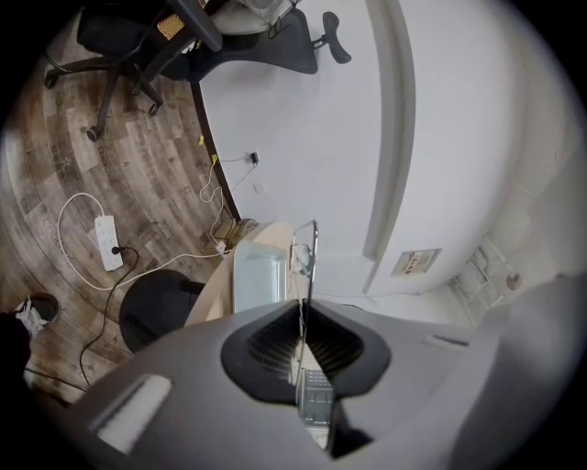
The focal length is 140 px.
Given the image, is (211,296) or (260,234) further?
(260,234)

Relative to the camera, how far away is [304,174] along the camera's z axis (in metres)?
0.97

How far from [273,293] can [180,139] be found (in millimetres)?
1117

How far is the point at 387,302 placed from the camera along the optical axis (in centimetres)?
154.9

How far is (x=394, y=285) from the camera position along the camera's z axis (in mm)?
1486

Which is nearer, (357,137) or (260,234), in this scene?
(260,234)

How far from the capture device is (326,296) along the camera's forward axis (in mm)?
1777

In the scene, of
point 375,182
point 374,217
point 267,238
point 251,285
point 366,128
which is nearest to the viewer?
point 251,285

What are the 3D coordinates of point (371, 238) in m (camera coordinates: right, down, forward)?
(0.735, 0.032, 1.257)

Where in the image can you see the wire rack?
[310,258]

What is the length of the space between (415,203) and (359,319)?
3.874 feet

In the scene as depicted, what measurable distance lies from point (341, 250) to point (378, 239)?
38.5 centimetres

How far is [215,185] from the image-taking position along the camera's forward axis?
3.442 ft

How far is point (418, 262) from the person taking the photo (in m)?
1.24

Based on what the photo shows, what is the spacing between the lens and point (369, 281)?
1.53 m

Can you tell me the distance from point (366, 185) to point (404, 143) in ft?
1.33

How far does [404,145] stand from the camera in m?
0.68

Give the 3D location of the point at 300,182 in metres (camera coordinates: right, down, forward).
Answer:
(0.035, -0.399, 1.008)
